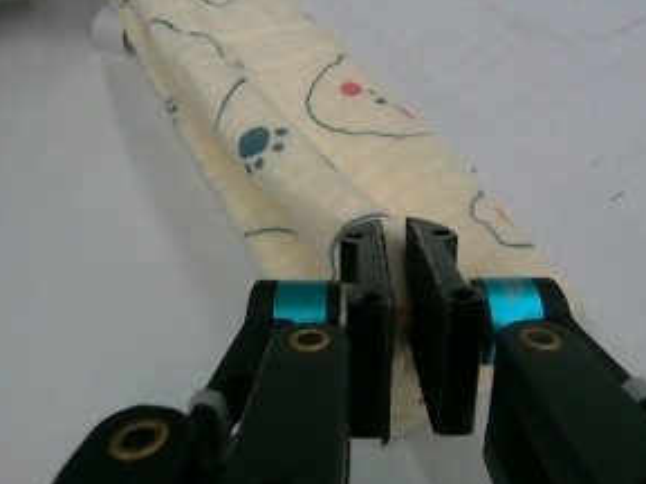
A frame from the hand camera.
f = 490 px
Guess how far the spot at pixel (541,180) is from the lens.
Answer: 15.4 centimetres
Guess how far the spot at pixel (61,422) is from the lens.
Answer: 15.2 centimetres
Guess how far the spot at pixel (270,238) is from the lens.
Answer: 16.3 centimetres
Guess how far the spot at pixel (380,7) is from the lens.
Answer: 23.3 centimetres
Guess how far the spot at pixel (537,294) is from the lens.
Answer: 7.8 centimetres
